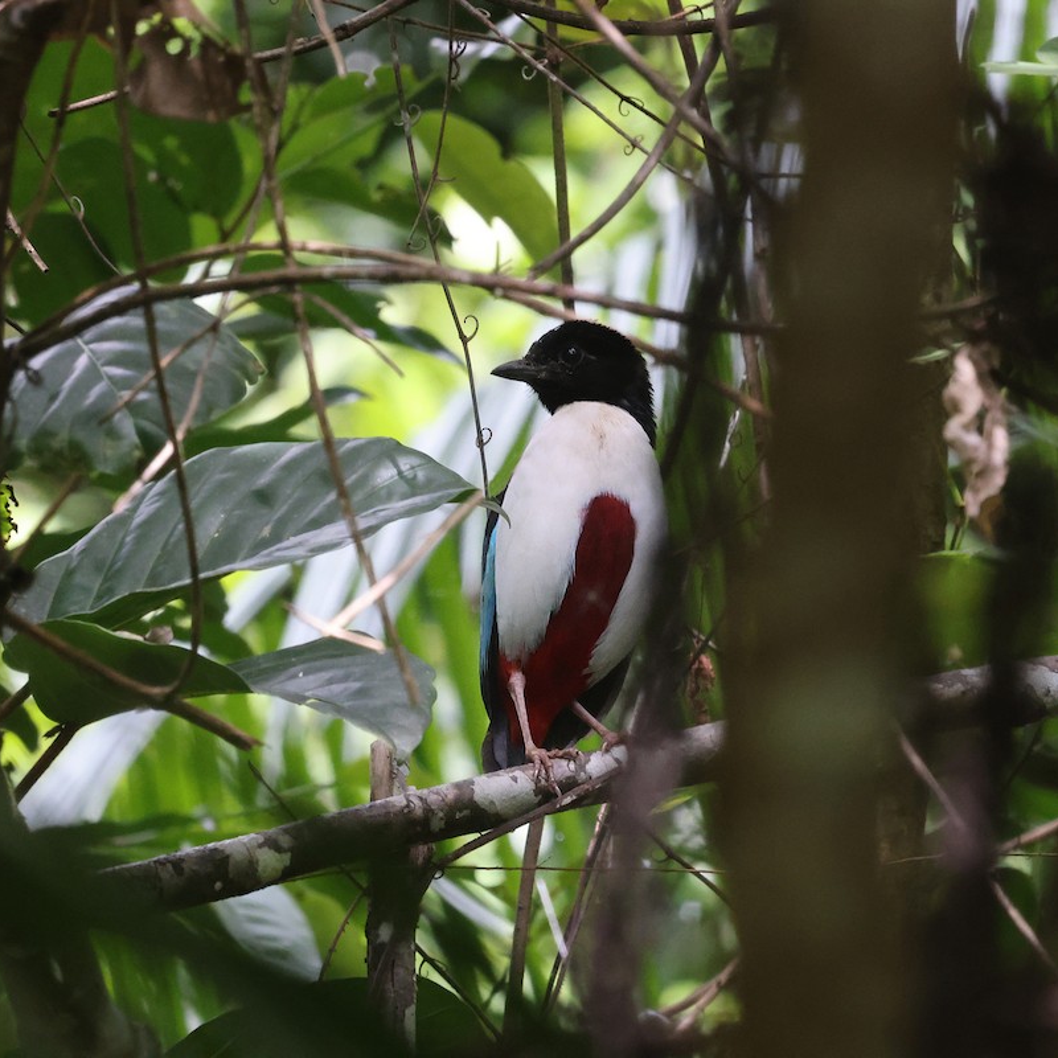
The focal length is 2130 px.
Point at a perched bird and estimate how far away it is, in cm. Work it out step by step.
Position in the image: (570, 546)
Endpoints: (545, 771), (606, 327)
Span in pixels = √((606 - 545)² + (771 - 327)²) = 448 px
Physical span ≈ 17.9 cm
Distance from the camera = focal length × physical span / span in pixels = 2130 × 17.9 / 448 = 85.1 cm
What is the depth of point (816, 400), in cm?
36.9
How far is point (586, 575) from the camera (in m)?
0.83
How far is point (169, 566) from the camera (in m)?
0.61
